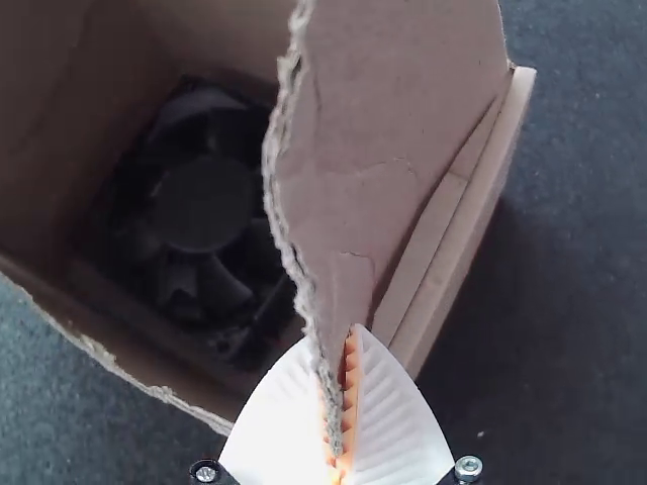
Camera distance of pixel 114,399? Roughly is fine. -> 222 mm.
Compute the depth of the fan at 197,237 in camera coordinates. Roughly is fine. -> 209 mm, roughly.
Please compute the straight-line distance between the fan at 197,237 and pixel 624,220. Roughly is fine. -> Somewhere around 179 mm.
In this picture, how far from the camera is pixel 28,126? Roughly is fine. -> Approximately 189 mm.
